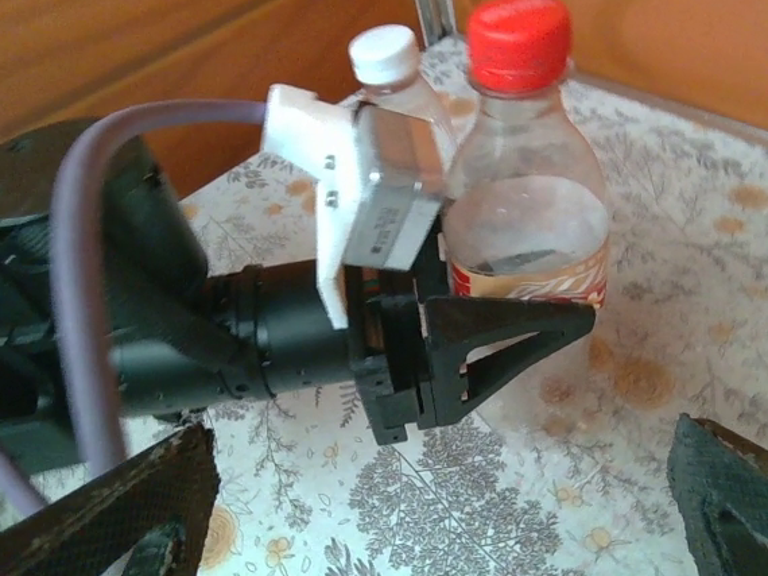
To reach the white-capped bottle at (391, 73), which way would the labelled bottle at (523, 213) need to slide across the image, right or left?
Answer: left
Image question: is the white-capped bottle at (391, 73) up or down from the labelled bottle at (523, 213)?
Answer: up
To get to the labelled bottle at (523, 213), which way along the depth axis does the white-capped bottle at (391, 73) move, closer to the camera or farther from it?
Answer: closer
